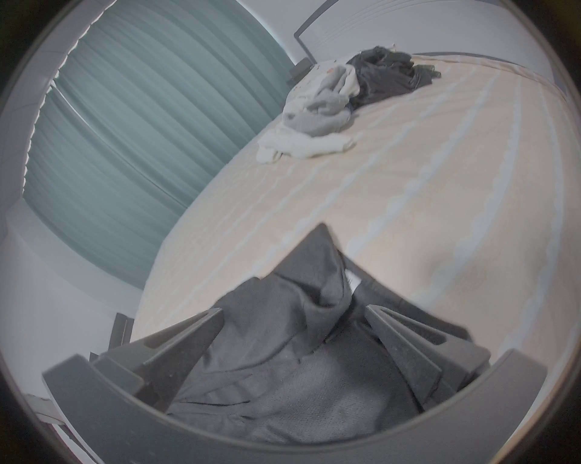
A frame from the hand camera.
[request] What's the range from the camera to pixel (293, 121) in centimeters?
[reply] 29.6
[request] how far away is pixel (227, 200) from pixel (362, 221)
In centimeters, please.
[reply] 43.9
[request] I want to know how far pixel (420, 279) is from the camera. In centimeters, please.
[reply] 9.6
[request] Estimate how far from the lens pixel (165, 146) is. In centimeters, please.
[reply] 103.9
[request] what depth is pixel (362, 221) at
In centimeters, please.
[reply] 15.7
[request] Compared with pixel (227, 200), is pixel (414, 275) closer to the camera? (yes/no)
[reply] yes
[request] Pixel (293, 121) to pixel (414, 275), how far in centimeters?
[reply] 34.8
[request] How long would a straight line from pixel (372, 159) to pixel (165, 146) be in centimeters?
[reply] 161.1
